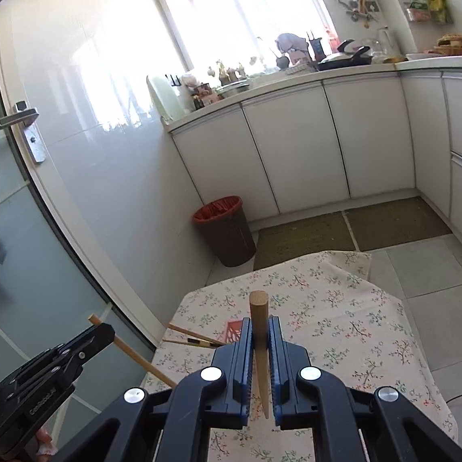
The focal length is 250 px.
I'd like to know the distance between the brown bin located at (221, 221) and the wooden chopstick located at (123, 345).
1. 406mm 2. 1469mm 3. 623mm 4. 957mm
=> 4
